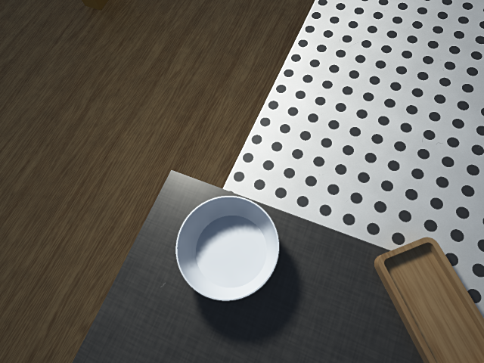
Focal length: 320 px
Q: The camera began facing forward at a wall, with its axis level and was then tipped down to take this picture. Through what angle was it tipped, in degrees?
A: About 69°.
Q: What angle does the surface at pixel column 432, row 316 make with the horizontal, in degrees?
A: About 0°.
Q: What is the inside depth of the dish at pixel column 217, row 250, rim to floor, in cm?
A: About 2.7 cm.
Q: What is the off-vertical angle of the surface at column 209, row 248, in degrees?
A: About 90°.
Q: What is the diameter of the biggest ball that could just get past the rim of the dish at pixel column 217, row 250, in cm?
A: About 8.4 cm.
